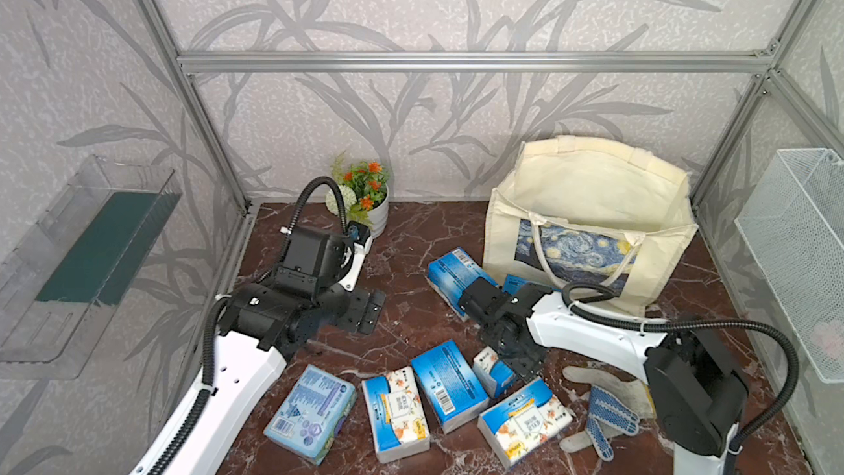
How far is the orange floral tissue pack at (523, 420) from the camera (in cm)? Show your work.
Actual size ≈ 13.6 cm
Edges: (491, 444), (555, 397)
Size in pixels = √((555 − 491)² + (444 − 397)²) = 79 px
Focal length ≈ 480 px
Distance from the camera = focal length × actual size / size in pixels = 480 × 13.6 / 79 = 82.6 cm
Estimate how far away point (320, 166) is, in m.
1.18
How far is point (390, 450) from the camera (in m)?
0.78
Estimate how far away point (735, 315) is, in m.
1.03
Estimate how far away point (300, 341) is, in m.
0.51
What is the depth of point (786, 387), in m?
0.50
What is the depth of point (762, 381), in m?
0.93
